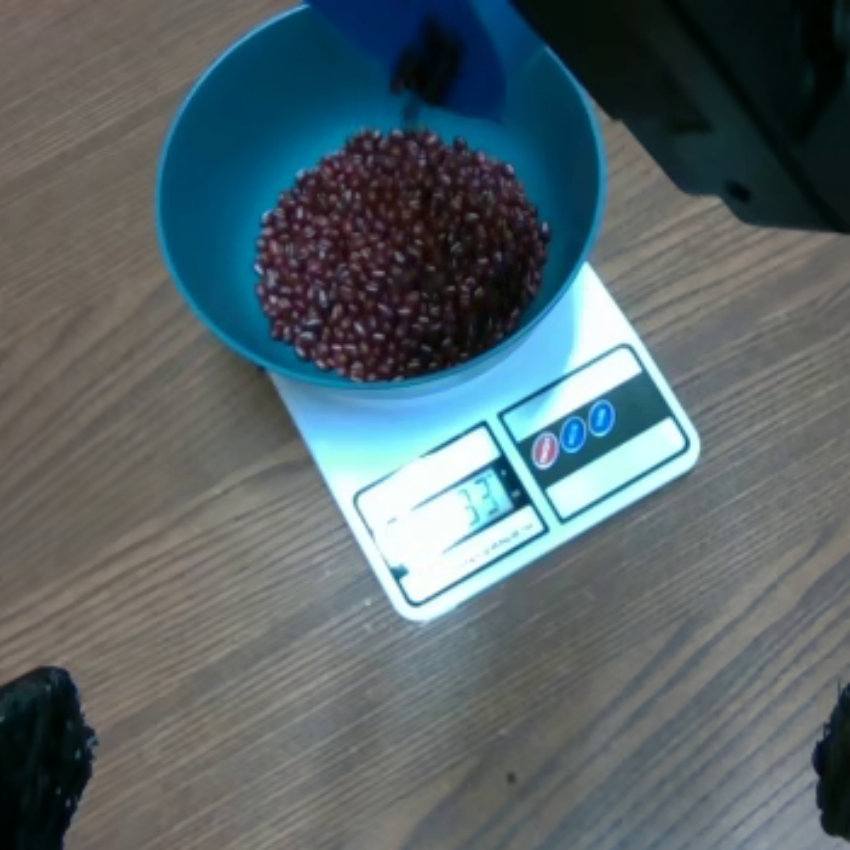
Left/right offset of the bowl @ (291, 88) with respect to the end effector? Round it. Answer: left by 0.08 m
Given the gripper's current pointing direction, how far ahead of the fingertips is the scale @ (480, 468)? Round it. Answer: 0.23 m
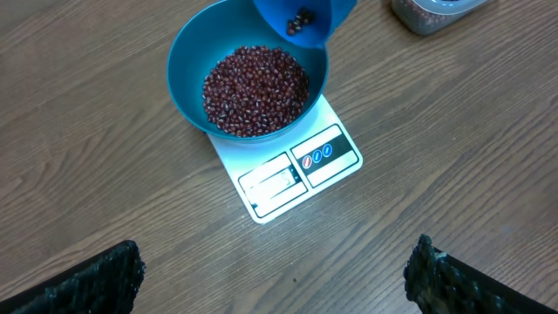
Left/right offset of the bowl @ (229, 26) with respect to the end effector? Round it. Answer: left by 0.06 m
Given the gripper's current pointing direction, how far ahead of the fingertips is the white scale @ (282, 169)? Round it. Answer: 0.23 m
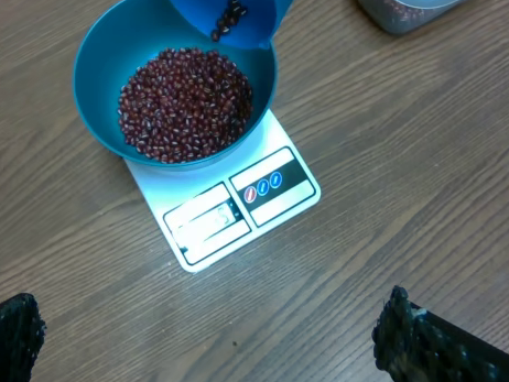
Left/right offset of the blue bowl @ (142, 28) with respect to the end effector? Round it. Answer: left by 0.07 m
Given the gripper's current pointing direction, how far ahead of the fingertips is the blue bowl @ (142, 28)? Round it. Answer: 0.30 m
